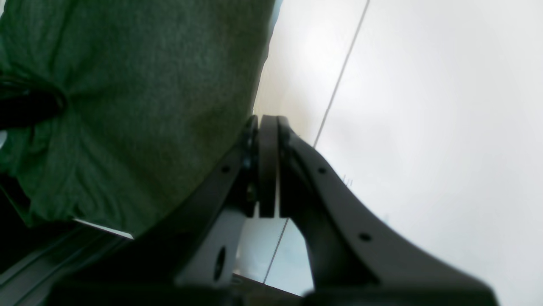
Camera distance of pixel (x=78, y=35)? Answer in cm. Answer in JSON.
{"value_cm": 16.3}
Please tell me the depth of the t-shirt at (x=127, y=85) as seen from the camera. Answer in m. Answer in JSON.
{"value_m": 0.168}
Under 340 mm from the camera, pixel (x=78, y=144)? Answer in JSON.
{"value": true}
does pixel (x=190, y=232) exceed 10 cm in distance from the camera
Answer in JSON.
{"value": false}
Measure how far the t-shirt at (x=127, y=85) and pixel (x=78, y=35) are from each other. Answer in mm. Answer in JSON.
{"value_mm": 48}
